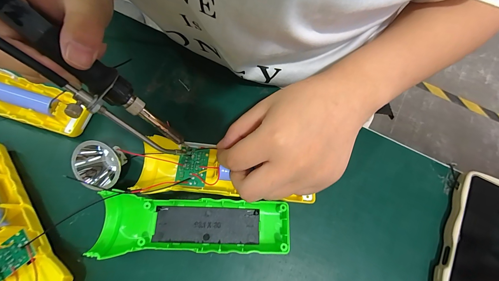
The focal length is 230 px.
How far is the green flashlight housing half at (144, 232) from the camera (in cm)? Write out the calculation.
Opposite edges: (102, 227), (289, 227)
Physical span ≈ 16.5 cm
Span in the image = 289 - 102 = 187 px
Distance from the camera = focal length × physical span / span in the image = 230 × 16.5 / 187 = 20.3 cm
